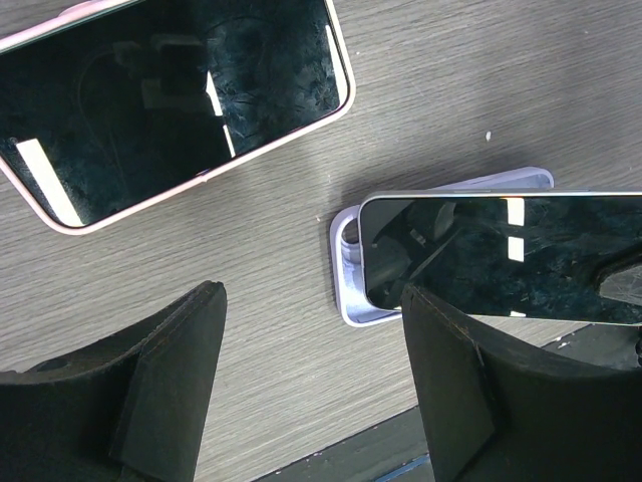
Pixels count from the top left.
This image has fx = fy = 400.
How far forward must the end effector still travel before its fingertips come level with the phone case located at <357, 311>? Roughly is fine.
Approx. 4 cm.
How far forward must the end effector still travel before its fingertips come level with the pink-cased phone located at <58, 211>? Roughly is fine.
Approx. 3 cm.
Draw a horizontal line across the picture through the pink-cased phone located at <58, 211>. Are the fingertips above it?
No.
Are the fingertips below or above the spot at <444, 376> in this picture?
Above.
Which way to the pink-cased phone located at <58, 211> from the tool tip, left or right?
Left.
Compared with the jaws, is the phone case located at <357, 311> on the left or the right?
Right.
